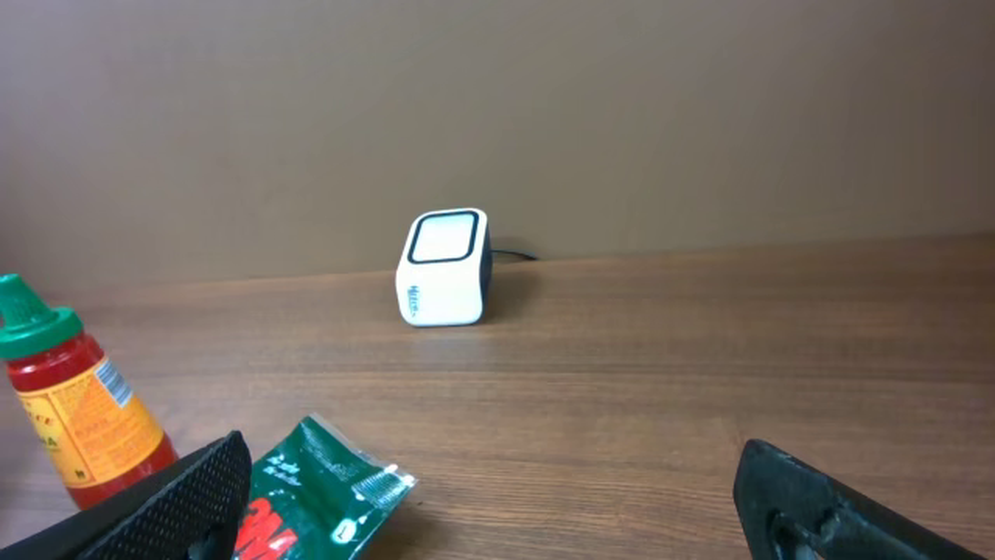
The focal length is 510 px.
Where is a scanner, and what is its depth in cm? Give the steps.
Location: (443, 268)
Opposite edges: (404, 318), (489, 223)
Apparent size = sqrt((489 - 404)^2 + (318 - 223)^2) = 127 px
True size: about 13.8 cm
Depth = focal length * true size / apparent size = 510 * 13.8 / 127 = 55.4 cm
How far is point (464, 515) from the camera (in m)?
0.314
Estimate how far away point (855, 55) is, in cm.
48.7
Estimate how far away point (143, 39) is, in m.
0.610
